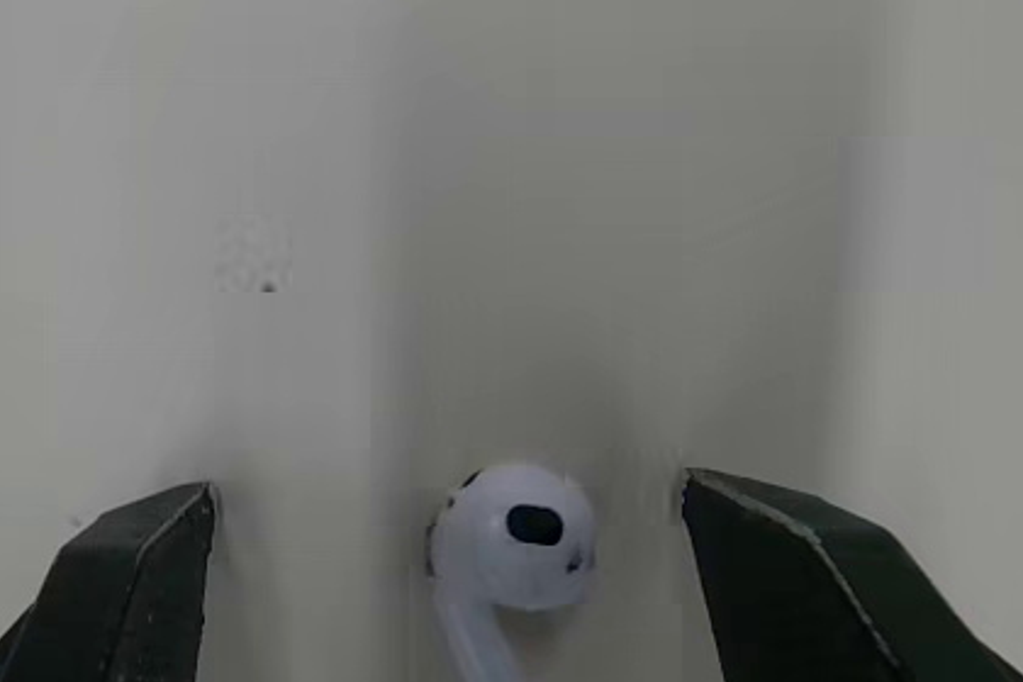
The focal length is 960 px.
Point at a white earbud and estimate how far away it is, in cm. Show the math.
Pixel: (512, 537)
Edge pixels: (458, 666), (549, 472)
Size in the image = √((549 − 458)² + (666 − 472)²) = 214 px
Physical size ≈ 2.3 cm
Depth = focal length × physical size ÷ size in the image = 960 × 2.3 ÷ 214 = 10.3 cm
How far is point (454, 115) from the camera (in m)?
0.10
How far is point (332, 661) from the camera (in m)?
0.11
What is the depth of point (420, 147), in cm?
9.7
